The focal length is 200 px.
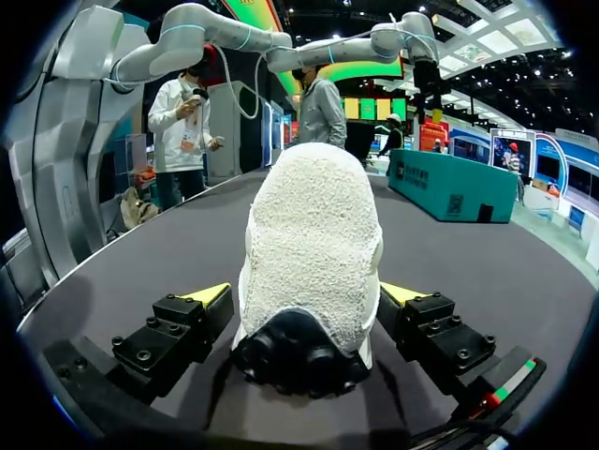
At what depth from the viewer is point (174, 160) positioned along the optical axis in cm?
98.2

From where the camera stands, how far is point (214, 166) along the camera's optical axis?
4.96 meters

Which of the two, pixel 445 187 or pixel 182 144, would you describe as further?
pixel 182 144

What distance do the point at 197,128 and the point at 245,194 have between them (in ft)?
2.87

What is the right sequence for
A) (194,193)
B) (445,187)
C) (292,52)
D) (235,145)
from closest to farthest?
(445,187), (292,52), (194,193), (235,145)

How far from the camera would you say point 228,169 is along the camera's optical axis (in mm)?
4965

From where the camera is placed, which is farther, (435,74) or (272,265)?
(435,74)

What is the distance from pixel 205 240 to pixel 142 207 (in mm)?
1558

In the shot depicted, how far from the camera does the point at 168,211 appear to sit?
15.96 inches

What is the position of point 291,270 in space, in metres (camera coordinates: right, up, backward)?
(-0.004, -0.017, -0.061)

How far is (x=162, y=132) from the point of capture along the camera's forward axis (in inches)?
34.08

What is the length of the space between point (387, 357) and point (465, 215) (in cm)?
39.5

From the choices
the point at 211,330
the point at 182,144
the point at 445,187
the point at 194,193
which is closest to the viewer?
the point at 211,330

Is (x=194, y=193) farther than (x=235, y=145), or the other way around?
(x=235, y=145)

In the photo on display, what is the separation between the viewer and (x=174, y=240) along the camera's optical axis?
265 millimetres

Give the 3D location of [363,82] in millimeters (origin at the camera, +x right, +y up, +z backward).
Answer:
(2081, 4622, -5590)

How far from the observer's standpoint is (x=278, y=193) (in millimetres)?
72

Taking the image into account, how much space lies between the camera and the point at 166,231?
29.4 cm

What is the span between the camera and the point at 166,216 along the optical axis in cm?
37.1

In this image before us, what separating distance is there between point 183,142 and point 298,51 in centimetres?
86.2

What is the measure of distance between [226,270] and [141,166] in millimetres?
2535

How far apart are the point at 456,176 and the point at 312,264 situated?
40.8cm

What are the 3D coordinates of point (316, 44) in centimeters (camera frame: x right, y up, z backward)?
(4.3, 57.4, -48.2)
